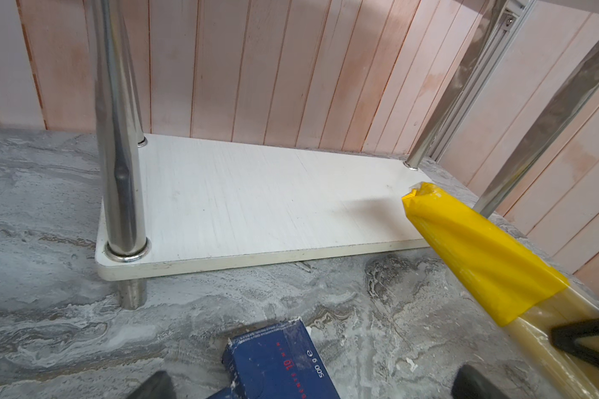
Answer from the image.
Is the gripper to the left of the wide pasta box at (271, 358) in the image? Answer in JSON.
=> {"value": false}
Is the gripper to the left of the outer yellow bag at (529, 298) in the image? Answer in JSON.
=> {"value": true}
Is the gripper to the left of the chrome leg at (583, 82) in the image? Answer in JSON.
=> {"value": true}
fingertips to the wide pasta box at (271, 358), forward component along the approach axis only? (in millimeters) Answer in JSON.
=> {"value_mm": 96}
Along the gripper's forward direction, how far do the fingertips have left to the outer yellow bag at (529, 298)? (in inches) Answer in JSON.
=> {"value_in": 5.2}
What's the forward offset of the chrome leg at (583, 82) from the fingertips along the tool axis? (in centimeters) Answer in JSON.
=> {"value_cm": 29.2}
